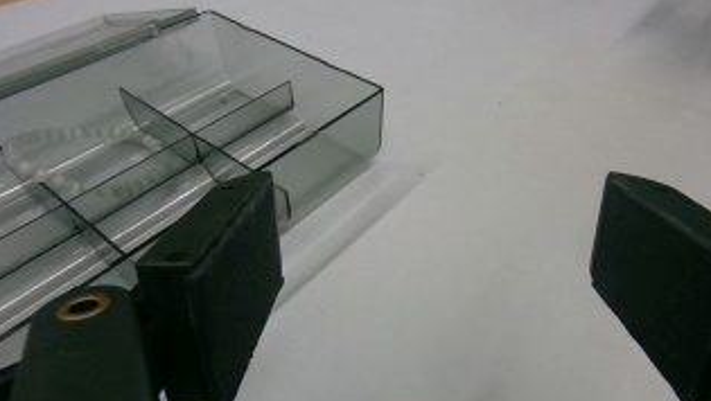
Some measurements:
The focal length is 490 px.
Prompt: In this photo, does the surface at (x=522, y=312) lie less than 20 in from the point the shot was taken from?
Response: yes

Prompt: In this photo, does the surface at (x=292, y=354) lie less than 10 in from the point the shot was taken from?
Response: yes

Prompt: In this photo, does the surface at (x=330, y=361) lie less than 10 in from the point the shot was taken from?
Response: yes

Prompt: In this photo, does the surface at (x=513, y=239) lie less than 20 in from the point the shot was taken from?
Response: yes

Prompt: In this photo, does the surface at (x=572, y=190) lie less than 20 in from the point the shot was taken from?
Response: yes

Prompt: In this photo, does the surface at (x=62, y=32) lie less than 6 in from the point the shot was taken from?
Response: no

